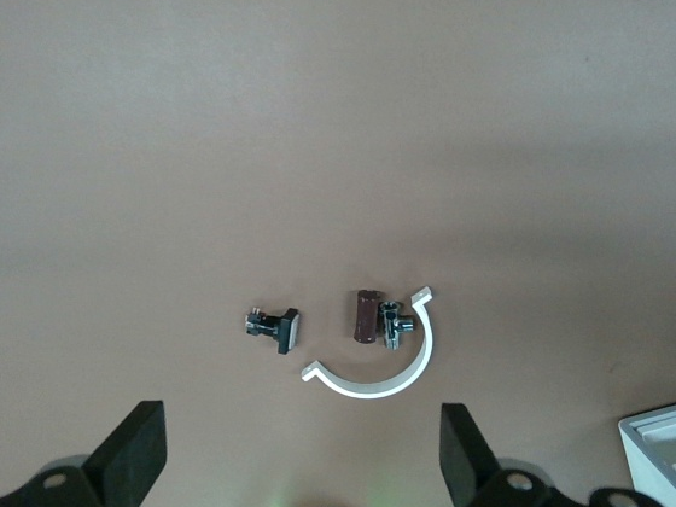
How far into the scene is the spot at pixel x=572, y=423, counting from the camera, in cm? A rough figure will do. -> ~63 cm
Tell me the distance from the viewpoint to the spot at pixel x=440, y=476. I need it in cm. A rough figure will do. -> ~67 cm
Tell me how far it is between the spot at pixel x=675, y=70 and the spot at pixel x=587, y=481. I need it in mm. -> ~542 mm
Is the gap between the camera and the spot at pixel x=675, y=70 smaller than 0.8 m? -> yes
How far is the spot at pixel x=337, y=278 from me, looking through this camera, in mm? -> ~584 mm
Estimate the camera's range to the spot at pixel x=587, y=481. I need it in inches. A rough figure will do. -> ~26 in
